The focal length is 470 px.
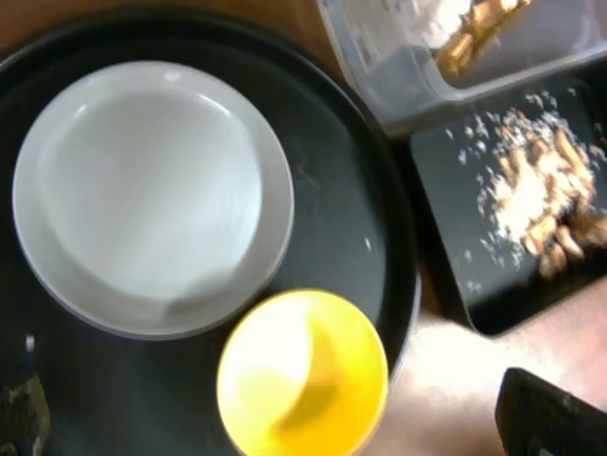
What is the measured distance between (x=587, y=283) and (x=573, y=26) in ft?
0.871

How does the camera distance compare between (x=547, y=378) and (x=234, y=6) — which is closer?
(x=234, y=6)

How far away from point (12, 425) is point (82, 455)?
0.265 m

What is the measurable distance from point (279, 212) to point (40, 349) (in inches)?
7.41

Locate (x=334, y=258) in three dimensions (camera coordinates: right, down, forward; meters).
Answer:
(0.025, 0.024, 0.376)

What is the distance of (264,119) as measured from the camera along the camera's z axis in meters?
0.342

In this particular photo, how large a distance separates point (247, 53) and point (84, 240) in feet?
0.608

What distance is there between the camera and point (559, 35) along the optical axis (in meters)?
0.482

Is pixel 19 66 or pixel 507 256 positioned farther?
pixel 507 256

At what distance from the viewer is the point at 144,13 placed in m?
0.319

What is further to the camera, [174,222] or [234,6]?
[234,6]

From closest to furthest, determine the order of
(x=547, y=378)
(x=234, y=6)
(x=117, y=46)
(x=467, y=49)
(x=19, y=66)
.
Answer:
1. (x=19, y=66)
2. (x=117, y=46)
3. (x=234, y=6)
4. (x=467, y=49)
5. (x=547, y=378)

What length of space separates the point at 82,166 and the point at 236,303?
143mm

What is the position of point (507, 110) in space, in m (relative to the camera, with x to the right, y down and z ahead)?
(0.195, -0.112, 0.455)

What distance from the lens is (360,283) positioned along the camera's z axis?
38.2 cm

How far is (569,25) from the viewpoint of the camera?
0.488 meters

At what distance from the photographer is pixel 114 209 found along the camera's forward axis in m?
0.318

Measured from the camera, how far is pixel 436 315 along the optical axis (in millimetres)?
409

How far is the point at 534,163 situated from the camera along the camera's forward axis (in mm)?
453

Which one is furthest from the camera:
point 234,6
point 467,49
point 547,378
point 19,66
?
point 547,378

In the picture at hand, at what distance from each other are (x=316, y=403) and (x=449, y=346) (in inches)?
5.29

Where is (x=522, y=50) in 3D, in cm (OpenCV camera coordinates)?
(21.1, -17.2, 46.2)

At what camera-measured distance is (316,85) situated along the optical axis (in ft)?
1.230
